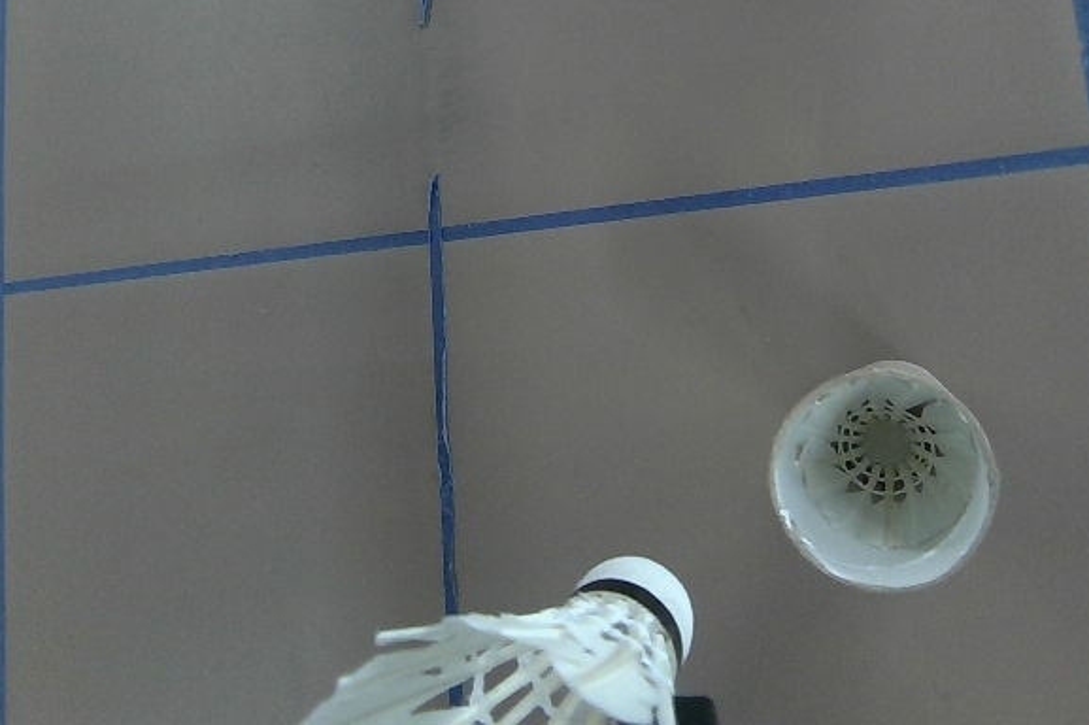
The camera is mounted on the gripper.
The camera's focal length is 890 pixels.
Q1. Could you tell me the width of the badminton ball near (882,461)?
A1. 11.6 cm

